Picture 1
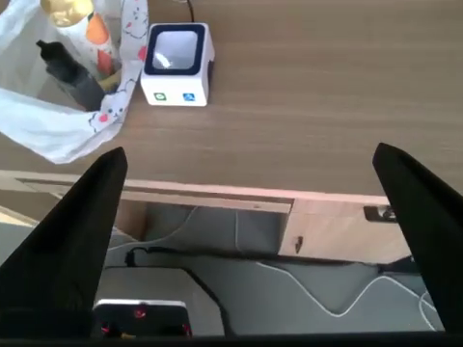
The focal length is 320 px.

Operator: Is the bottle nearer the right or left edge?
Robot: left
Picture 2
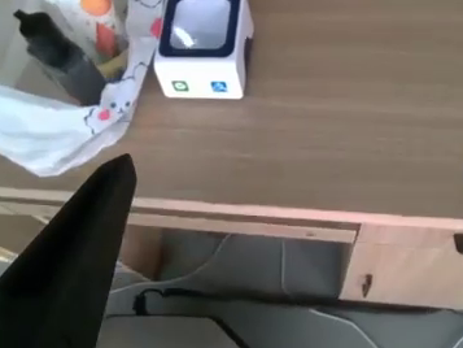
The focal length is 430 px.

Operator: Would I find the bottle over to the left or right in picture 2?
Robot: left
